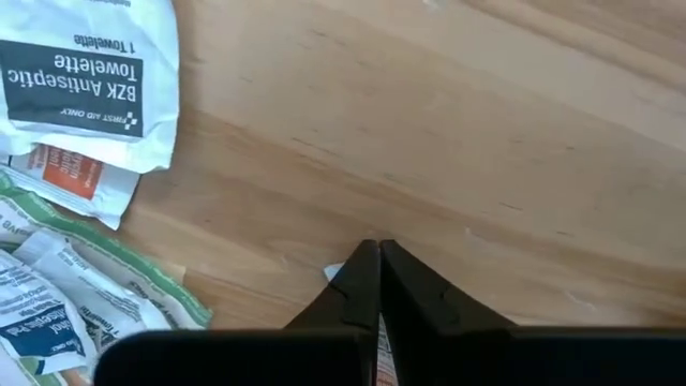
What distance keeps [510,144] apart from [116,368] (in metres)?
0.092

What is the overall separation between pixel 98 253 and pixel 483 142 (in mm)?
115

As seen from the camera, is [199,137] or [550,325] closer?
[199,137]

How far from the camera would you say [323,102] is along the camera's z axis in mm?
88

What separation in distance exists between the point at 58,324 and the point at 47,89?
0.071m

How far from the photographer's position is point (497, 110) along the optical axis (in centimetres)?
8.8

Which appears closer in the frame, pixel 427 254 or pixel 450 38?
pixel 450 38

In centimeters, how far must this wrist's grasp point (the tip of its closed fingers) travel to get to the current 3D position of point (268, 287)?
3.8

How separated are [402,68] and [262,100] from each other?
3.6cm

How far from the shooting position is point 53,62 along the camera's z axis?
82 mm

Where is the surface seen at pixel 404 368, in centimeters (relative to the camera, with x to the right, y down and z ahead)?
(1.2, 3.9, 7.6)

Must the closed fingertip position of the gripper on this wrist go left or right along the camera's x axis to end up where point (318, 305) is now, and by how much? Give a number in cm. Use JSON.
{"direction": "left", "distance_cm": 1.7}

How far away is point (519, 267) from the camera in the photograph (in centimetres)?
10.5

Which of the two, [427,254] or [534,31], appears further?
[427,254]

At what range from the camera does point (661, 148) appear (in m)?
0.091

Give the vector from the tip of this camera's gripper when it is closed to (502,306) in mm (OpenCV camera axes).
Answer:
(38, 17, 1)

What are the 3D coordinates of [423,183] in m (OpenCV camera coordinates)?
(0.020, -0.003, 0.096)

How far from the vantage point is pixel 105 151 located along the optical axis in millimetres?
88

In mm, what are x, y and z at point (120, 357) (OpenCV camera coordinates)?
(-23, 17, 35)

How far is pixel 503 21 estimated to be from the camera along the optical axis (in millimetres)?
81

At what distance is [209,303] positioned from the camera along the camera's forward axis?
0.111 m

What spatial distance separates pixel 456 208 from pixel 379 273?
0.031m

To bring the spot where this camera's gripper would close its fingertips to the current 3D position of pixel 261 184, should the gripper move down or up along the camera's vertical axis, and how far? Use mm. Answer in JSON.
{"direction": "up", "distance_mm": 21}

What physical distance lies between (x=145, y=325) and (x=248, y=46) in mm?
89

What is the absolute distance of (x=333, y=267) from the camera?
10.5 cm
